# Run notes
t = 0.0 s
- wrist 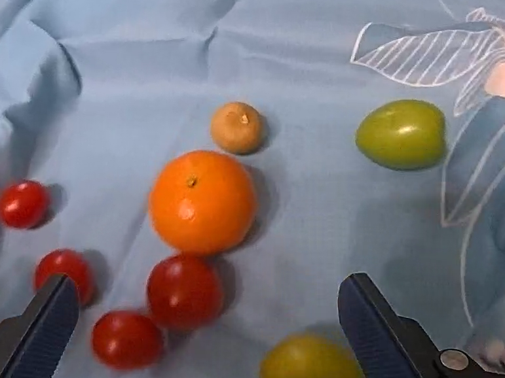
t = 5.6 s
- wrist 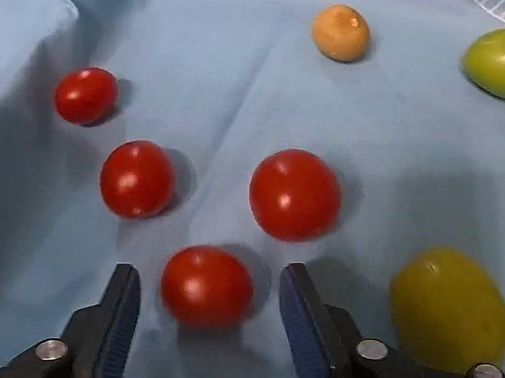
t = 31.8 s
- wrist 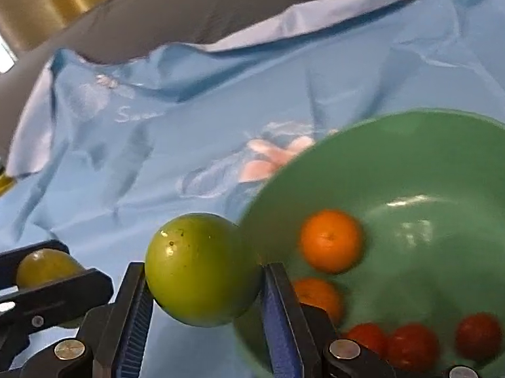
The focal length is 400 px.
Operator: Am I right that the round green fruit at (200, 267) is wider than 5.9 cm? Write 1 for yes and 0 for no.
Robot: 0
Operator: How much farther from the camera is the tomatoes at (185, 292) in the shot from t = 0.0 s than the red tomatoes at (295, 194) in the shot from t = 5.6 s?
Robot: 2.4 cm
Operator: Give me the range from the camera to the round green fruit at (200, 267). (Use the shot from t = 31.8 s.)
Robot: 10.3 cm
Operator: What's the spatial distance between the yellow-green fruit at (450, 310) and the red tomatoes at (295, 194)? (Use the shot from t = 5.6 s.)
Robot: 6.0 cm
